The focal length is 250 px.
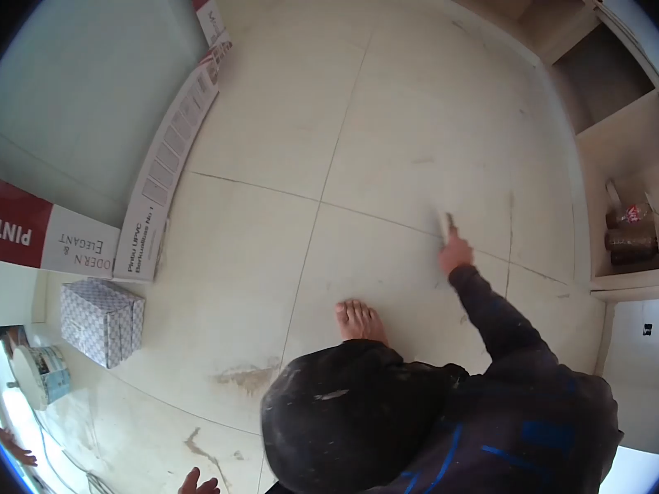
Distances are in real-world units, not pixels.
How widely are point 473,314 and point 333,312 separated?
0.297 meters

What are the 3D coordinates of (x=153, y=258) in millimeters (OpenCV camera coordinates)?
(-411, 24, 487)

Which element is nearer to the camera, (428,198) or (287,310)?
(287,310)

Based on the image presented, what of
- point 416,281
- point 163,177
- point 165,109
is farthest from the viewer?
point 416,281

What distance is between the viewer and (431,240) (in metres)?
0.613

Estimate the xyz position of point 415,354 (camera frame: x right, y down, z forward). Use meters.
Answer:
(0.209, 0.264, 0.556)

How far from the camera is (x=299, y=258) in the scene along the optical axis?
1.873 ft

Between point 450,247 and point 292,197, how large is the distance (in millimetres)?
388

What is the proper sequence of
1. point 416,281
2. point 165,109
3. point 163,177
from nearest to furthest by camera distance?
point 165,109, point 163,177, point 416,281

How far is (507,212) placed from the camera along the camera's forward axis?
2.193 feet

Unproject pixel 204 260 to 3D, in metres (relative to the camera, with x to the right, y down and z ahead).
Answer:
(-0.293, 0.031, 0.541)

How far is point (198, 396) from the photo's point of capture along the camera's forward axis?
48.5 centimetres

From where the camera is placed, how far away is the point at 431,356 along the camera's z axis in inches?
21.66

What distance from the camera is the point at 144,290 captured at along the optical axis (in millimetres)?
500

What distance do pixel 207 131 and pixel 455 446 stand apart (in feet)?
2.539

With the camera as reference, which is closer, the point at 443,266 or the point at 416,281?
the point at 443,266

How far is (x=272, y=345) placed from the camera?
53.0cm

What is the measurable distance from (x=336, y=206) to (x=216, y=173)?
31.6 centimetres

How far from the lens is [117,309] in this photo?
38.0cm

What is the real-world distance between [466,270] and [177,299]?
0.647 m

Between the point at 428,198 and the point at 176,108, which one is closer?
the point at 176,108

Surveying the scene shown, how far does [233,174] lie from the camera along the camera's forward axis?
1.924ft

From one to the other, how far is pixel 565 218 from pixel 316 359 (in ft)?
3.860
